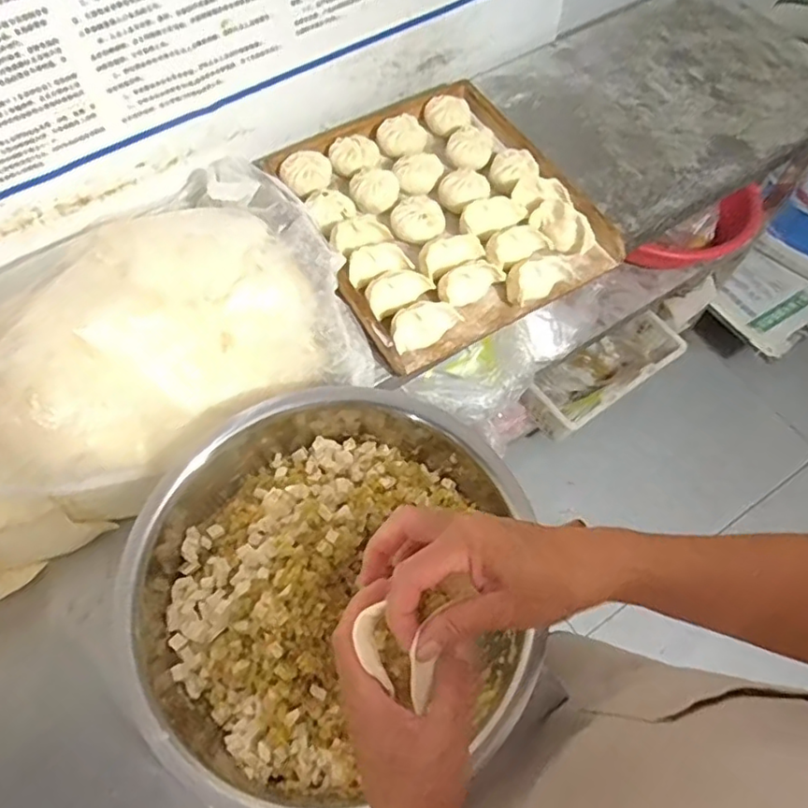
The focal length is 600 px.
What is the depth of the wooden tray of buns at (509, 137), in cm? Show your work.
Endpoints: (387, 106), (516, 321)
Actual size ≈ 34.5 cm
Size in pixels = √((516 - 387)² + (321 - 106)²) = 251 px
Depth = focal length × actual size / size in pixels = 600 × 34.5 / 251 = 82.5 cm
